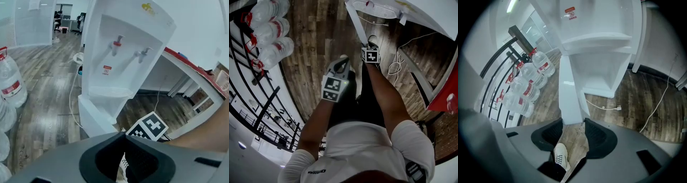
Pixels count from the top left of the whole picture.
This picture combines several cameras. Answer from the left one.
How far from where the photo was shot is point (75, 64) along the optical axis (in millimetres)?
1353

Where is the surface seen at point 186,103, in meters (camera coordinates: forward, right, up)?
(1.605, 1.904, -0.294)

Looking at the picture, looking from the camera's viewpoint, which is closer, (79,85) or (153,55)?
(153,55)

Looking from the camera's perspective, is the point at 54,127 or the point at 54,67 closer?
the point at 54,127

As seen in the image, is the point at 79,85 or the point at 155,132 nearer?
the point at 155,132

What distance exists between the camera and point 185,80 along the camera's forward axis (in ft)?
4.068

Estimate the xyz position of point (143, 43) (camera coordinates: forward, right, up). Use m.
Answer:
(0.260, 0.103, 0.182)

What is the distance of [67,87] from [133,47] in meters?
0.907

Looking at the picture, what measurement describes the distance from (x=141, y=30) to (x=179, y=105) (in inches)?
73.83

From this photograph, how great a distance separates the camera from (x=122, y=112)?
34.16 inches

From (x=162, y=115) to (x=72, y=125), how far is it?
115.8 cm

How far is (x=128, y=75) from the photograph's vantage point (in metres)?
0.382

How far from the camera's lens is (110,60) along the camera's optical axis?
310 mm

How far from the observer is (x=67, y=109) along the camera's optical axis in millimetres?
714

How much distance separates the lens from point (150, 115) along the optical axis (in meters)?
0.182

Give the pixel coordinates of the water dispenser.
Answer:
(123, 55)

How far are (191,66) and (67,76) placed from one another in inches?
52.13

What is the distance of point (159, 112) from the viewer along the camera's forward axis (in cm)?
105.0
